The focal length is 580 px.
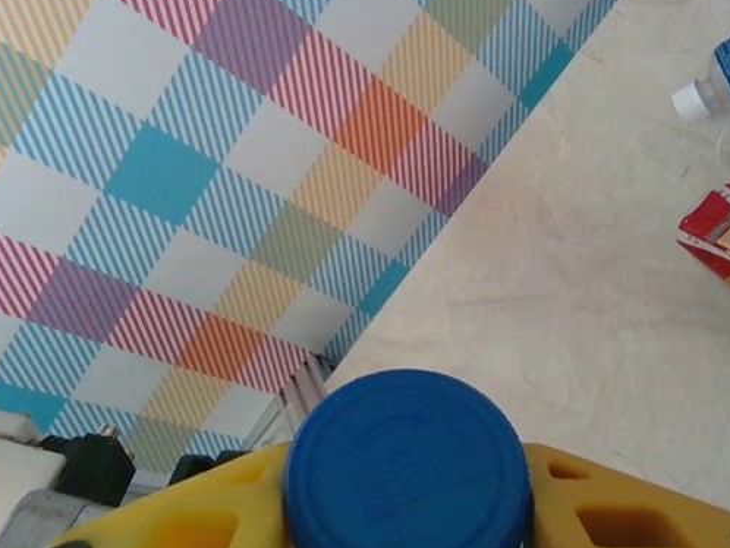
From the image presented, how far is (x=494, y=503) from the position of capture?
0.072 metres

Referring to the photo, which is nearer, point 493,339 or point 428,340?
point 493,339

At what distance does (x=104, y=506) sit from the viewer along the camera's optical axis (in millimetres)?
133

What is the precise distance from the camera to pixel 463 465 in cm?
7.6

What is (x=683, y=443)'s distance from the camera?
401 mm

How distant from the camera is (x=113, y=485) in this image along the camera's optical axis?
0.457ft

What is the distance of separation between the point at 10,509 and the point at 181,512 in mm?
86

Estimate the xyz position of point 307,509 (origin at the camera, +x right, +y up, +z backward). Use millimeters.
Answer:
(-7, -30, -73)

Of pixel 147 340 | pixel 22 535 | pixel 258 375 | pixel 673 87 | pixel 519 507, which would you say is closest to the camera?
pixel 519 507

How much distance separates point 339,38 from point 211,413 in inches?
20.46

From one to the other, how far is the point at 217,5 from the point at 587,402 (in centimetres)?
49.3

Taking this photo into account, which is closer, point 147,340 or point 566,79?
point 566,79

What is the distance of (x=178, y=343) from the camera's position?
2.396 ft

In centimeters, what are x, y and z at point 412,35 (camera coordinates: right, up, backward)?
(5.3, 26.3, -62.6)

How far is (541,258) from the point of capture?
56.5cm

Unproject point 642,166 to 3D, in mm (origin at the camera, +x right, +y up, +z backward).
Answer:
(257, 100, -515)

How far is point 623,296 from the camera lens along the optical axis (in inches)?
18.93

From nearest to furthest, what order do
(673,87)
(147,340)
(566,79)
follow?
1. (673,87)
2. (566,79)
3. (147,340)

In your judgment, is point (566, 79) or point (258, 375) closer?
point (566, 79)

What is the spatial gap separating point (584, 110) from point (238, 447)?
65.3 centimetres

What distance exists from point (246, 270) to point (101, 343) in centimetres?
18.8

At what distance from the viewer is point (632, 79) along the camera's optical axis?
22.17 inches

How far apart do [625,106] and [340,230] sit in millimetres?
354
